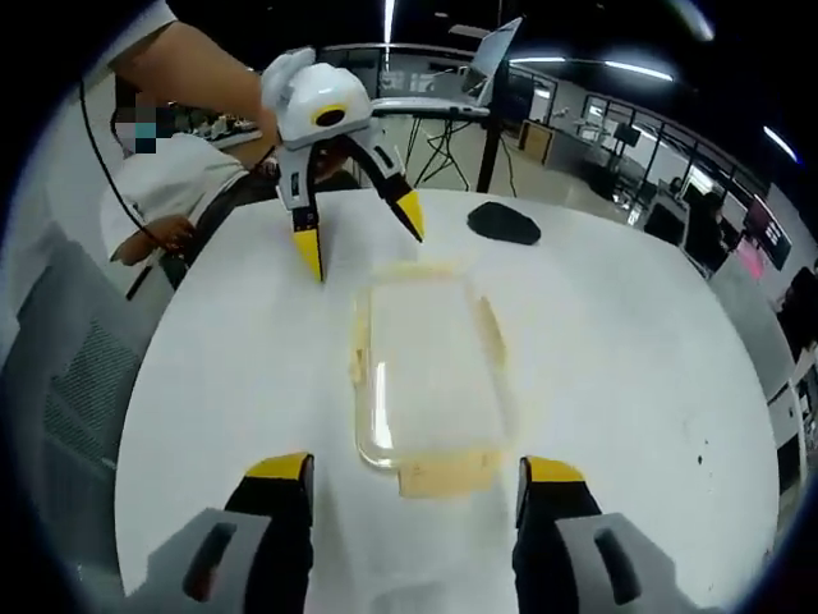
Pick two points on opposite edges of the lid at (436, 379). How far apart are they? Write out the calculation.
Real span ≈ 11.4 cm
Edges: (354, 384), (504, 375)
Span in pixels = sqrt((504 - 354)^2 + (384 - 375)^2) = 150 px
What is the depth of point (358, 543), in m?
0.12
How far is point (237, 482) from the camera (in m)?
0.13
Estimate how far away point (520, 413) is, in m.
0.18
